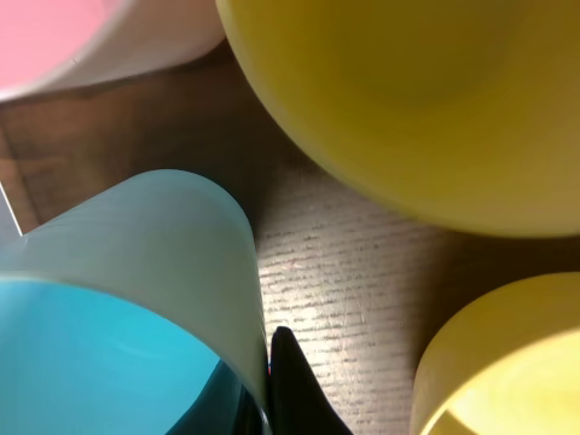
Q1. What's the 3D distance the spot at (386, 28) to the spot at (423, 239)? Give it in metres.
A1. 0.070 m

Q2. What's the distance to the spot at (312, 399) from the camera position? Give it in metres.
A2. 0.061 m

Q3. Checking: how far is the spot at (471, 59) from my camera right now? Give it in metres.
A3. 0.120 m

